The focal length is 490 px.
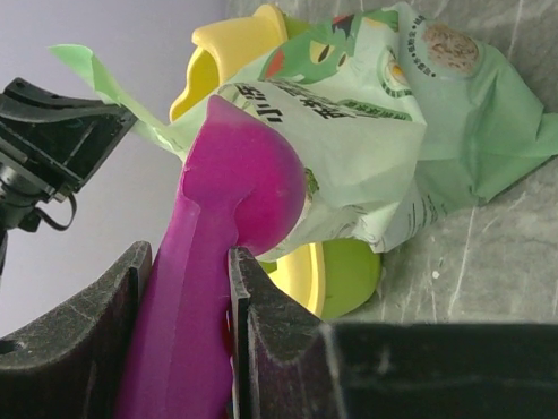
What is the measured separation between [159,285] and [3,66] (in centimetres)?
92.2

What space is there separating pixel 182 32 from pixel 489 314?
2.693 ft

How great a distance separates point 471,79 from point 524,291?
142 mm

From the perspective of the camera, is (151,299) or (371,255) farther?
(371,255)

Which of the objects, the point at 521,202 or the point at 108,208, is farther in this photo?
the point at 108,208

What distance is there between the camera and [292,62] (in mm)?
371

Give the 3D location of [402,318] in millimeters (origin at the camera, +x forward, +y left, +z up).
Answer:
(466, -109, -98)

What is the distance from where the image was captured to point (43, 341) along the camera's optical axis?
7.4 cm

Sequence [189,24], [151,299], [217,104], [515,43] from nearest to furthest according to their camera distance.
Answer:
[151,299] < [217,104] < [515,43] < [189,24]

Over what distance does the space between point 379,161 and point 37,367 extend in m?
0.224

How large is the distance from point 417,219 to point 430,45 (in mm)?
112

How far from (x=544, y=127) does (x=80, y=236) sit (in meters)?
0.793

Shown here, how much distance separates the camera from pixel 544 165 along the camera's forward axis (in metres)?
0.323

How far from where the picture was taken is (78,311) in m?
0.089

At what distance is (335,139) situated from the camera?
24.6 cm

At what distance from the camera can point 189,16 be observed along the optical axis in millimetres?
981

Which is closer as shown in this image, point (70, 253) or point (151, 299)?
point (151, 299)

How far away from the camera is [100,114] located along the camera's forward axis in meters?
0.376

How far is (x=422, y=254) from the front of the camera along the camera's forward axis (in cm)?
43.7

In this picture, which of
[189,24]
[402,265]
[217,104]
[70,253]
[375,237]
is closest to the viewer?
[217,104]

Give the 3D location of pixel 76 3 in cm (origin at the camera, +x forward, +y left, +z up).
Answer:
(90.0, 39.6, 40.3)

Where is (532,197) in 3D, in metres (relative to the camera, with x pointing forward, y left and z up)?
(0.332, -0.158, 0.008)

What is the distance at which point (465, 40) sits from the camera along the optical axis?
0.316 m
